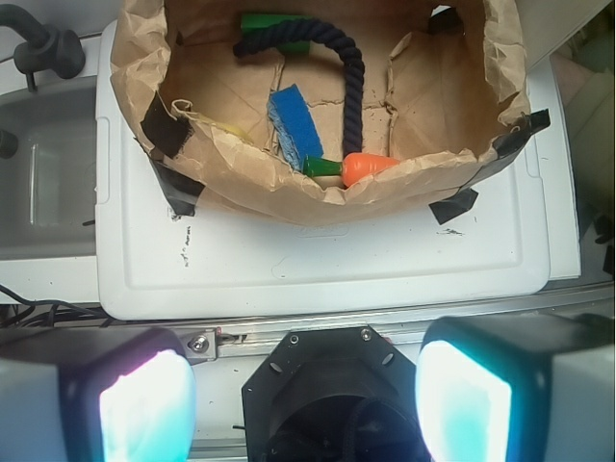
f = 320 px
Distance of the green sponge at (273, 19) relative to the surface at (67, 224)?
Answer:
28.1 cm.
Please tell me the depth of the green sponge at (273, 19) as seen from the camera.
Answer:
26.2 cm.
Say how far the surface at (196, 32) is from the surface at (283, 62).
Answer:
8.3 cm.
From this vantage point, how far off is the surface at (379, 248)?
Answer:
27.9 cm.
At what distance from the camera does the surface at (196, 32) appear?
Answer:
27.7 cm.
